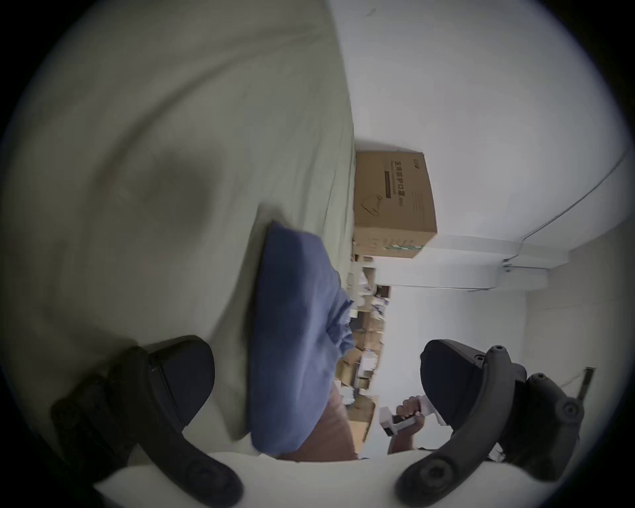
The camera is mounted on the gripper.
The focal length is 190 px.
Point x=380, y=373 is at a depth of 112.7 in.
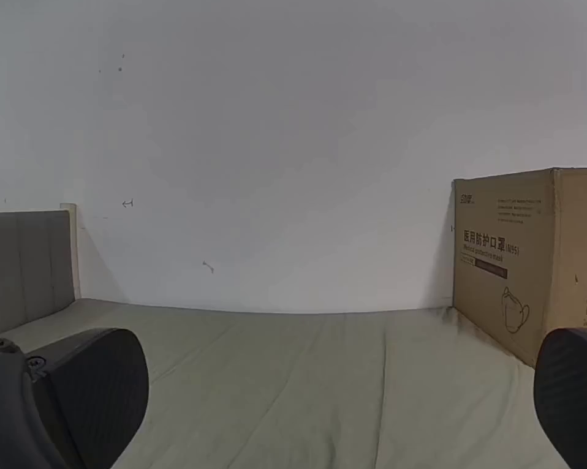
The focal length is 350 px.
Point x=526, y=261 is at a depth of 29.7 in.
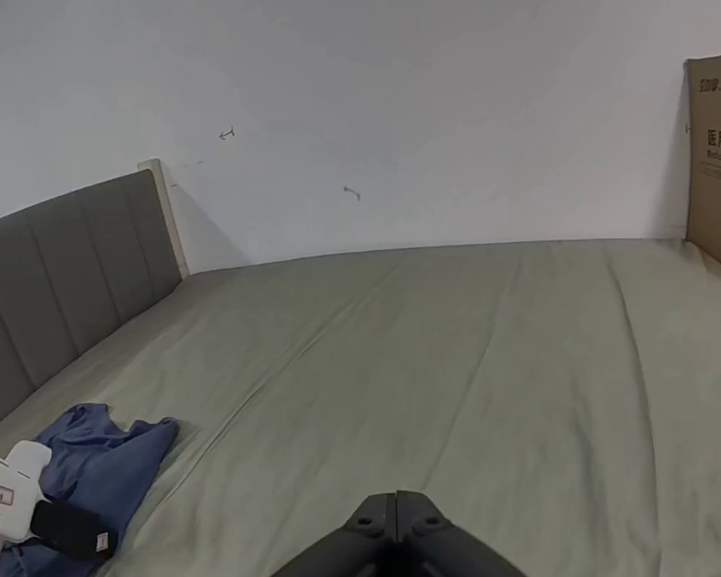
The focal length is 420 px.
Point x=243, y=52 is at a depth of 39.7 in.
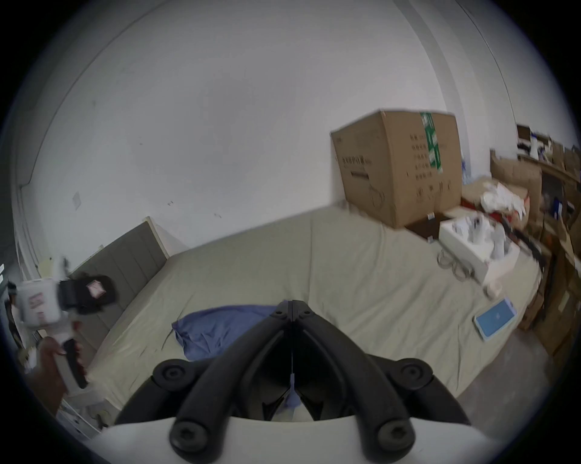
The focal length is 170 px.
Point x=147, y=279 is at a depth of 34.8 in.
